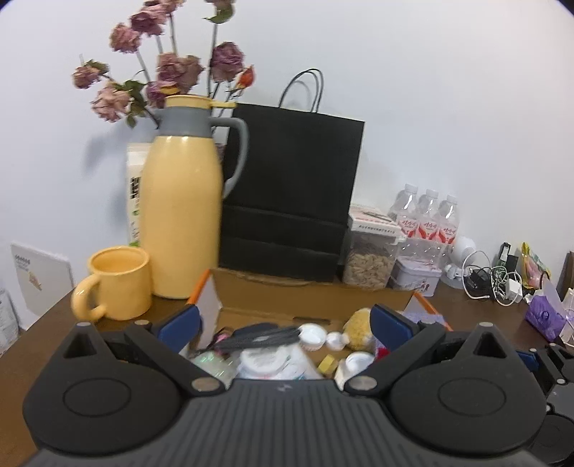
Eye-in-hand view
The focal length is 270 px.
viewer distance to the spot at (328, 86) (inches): 21
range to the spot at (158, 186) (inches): 14
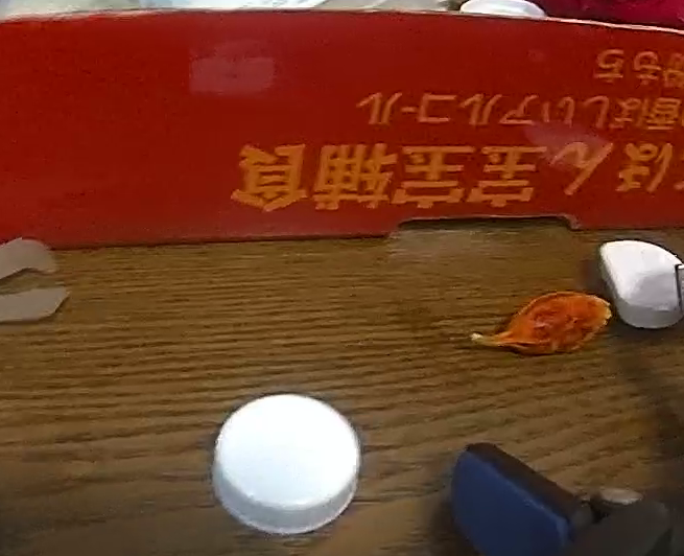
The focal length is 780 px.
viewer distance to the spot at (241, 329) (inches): 8
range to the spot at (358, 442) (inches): 7
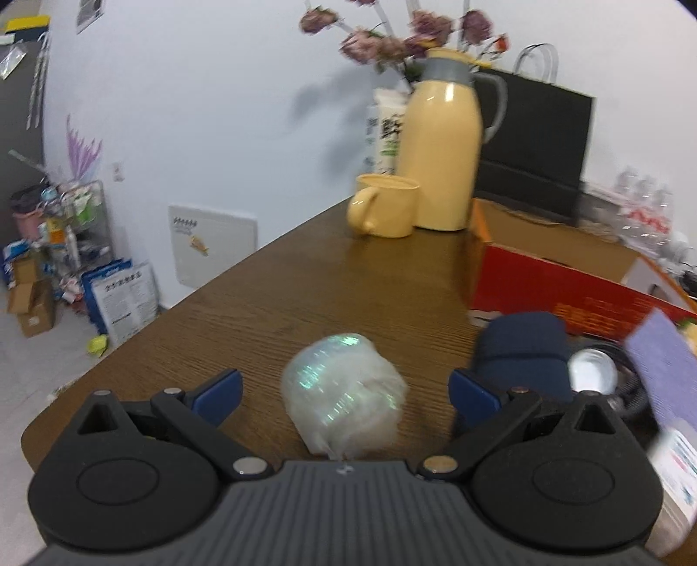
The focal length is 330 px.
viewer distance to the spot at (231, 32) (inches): 28
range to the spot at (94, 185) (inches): 47
